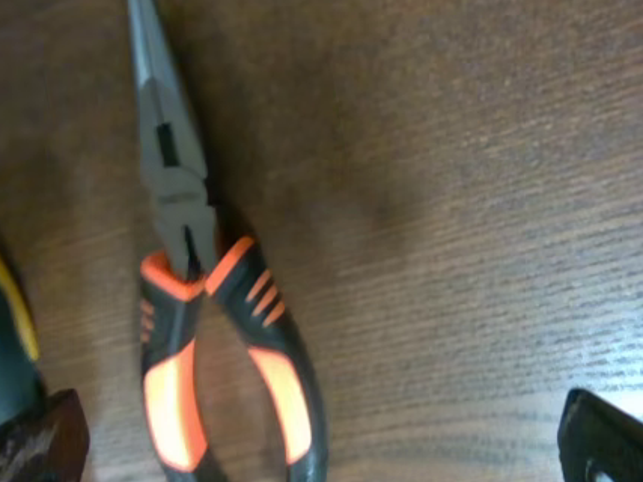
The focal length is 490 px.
Q: Estimate how far the spot at (470, 86) lies from the spot at (258, 235) in the physical scene. Use inches.
A: 2.9
Q: Estimate how far the spot at (323, 35) lies from the spot at (389, 443) in the physical scene. Use inches.
A: 4.9
Q: Estimate how far the spot at (518, 481) lies from the spot at (338, 130) in the physical scene. Use inches.
A: 4.8
Q: Taking 6.5 in as the threshold, is the spot at (470, 86) beyond it from the camera?
A: no
Q: Give me the depth of the spot at (258, 235). Use inches.
A: 5.8
Q: The spot at (518, 481) is it farther from camera than the spot at (323, 35)?
A: yes
Q: Depth of the spot at (161, 255) from the viewer? Use inches.
A: 5.5
Q: Estimate how far from the lens the spot at (338, 130) is. Use inches.
A: 5.4
